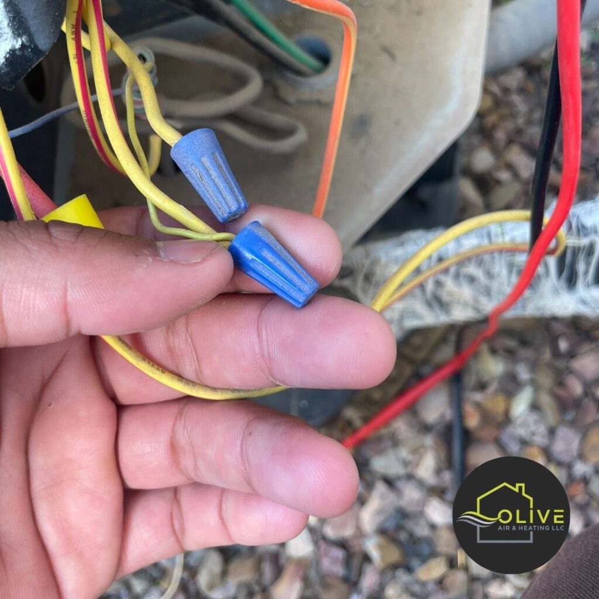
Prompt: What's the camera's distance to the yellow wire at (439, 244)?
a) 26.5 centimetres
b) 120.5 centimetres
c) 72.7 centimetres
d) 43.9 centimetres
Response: a)

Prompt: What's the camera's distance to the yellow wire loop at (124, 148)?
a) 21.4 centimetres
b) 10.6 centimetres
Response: a)

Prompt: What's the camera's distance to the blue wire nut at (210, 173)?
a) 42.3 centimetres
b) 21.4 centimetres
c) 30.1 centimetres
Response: b)

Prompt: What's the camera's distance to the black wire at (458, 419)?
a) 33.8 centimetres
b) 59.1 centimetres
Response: a)

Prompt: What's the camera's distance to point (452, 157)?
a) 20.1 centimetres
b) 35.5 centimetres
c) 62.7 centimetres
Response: b)

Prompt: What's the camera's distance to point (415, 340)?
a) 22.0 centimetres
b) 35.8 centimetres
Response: b)

